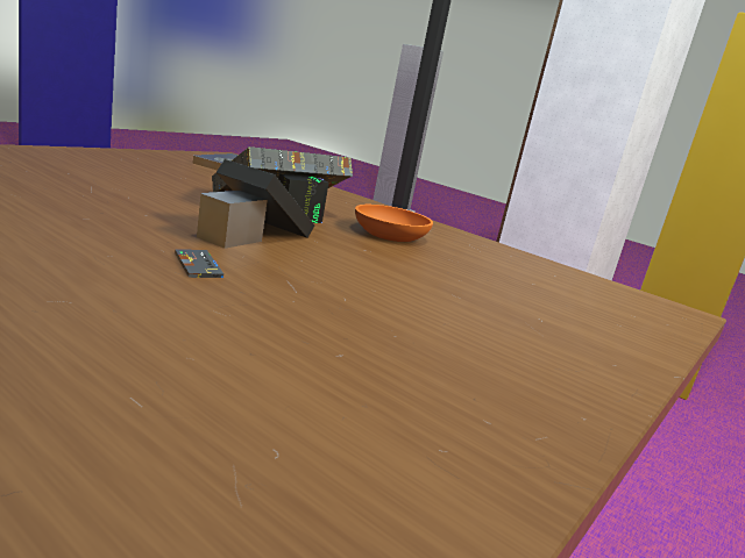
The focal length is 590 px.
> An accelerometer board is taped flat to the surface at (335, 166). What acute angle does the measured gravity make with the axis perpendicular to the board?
61 degrees
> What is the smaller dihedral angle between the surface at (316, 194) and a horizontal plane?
90 degrees
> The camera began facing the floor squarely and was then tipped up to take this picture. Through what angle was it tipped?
72 degrees
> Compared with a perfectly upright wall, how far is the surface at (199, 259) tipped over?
90 degrees
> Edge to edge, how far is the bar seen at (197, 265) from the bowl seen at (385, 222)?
263 mm
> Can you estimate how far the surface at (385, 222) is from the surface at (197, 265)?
308 mm
